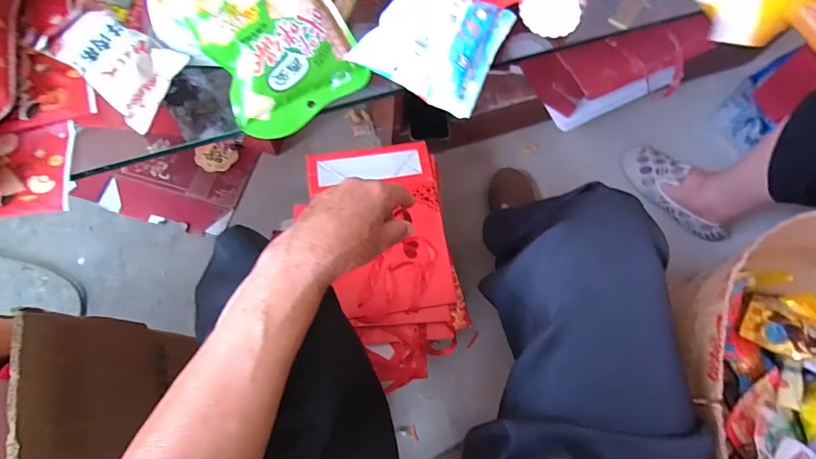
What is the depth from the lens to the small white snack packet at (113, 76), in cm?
37.5
